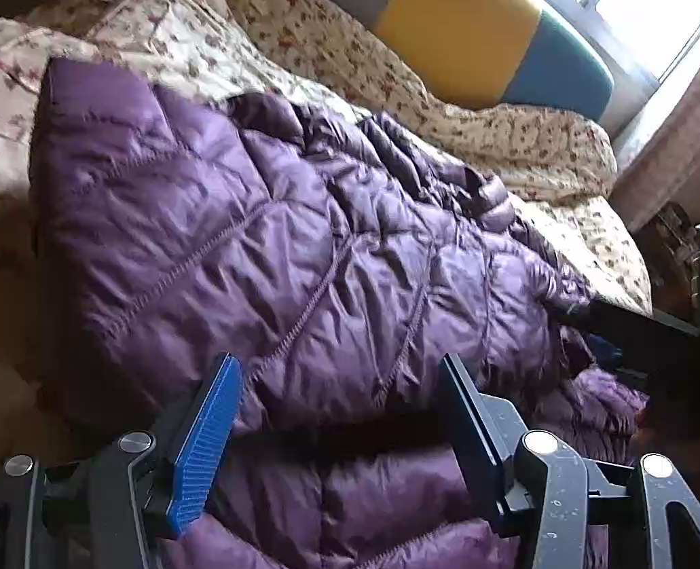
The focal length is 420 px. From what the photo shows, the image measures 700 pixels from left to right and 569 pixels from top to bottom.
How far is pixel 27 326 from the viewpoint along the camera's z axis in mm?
137

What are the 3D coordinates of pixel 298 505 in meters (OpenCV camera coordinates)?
(-0.018, 0.081, 0.138)

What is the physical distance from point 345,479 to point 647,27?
69.45 inches

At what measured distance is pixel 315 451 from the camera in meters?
0.16

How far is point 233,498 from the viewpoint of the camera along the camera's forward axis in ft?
0.41

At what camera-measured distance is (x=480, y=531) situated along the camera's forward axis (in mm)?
163

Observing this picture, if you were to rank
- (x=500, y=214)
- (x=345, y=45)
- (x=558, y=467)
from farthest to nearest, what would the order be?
(x=345, y=45) → (x=500, y=214) → (x=558, y=467)

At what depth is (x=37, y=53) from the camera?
0.745 feet

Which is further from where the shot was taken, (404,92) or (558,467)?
(404,92)

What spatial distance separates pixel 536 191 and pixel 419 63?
1.478 ft

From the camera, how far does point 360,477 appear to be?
16.0 cm

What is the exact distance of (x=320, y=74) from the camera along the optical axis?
0.83m

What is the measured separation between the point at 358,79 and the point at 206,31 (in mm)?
409

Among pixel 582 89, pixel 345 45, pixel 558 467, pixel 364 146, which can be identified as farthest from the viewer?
pixel 582 89

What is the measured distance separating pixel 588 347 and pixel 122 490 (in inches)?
11.90

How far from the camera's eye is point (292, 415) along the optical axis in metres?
0.14

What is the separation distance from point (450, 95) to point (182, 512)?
1019 mm

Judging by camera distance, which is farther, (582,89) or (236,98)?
(582,89)

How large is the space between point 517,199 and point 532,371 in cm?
63.5

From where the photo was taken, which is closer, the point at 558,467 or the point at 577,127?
the point at 558,467

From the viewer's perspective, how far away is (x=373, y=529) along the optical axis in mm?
146

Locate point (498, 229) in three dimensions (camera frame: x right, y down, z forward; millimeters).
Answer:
(144, -52, 387)

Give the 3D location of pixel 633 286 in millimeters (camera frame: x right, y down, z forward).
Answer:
(690, 16, 857)
